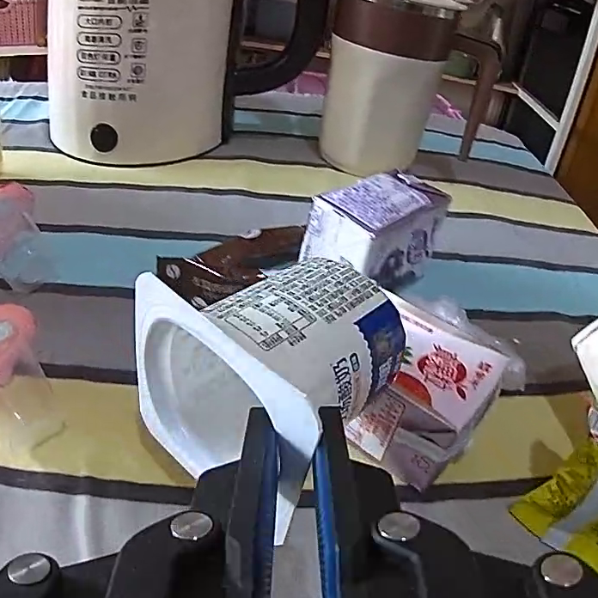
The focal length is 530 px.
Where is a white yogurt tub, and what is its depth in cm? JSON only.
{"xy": [271, 353], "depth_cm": 12.3}
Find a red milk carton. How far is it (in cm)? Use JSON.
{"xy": [442, 380], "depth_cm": 17.9}
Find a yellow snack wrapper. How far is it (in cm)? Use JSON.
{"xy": [596, 499], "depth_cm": 15.2}
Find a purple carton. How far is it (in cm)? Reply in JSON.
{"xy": [381, 225], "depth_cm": 22.4}
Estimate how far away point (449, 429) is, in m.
0.164
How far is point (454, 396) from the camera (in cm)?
17.3
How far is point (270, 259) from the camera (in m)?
0.257
